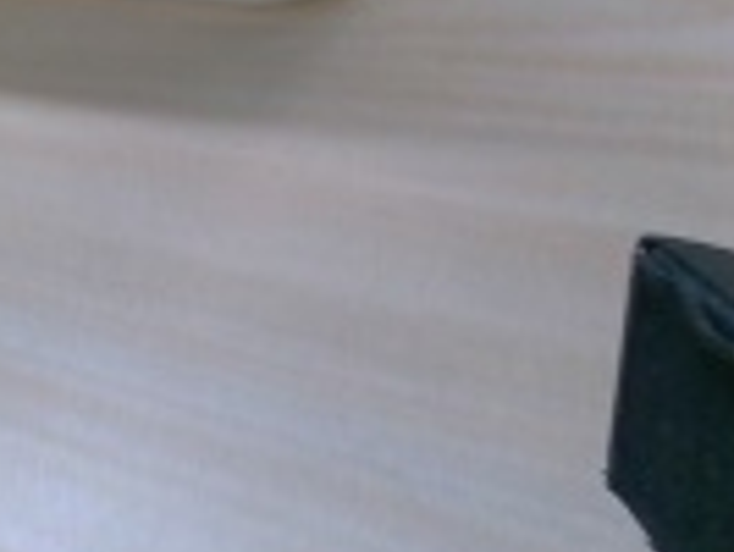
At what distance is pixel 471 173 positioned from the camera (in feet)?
0.673

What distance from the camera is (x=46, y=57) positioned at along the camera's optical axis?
242 millimetres

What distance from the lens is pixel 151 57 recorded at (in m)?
0.236

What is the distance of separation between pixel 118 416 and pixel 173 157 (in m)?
0.054

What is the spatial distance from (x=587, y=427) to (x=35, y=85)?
0.426ft

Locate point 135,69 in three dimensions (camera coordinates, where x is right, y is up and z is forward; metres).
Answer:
(-0.046, 0.041, 0.235)

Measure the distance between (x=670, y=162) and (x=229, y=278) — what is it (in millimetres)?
72

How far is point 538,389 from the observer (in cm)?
18.1

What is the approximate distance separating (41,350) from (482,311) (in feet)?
0.241

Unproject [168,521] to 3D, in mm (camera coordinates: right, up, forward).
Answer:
(-30, -37, 178)

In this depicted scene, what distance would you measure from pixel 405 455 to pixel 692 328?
89 millimetres

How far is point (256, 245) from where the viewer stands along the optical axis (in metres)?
0.204

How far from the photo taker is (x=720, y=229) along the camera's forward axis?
19.1 cm

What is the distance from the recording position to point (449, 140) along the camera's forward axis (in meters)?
0.210

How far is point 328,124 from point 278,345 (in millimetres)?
46

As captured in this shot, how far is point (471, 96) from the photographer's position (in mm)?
215

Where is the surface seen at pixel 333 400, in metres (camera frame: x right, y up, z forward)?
(-0.006, -0.019, 0.185)

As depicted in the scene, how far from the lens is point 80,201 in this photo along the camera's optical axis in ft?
0.714
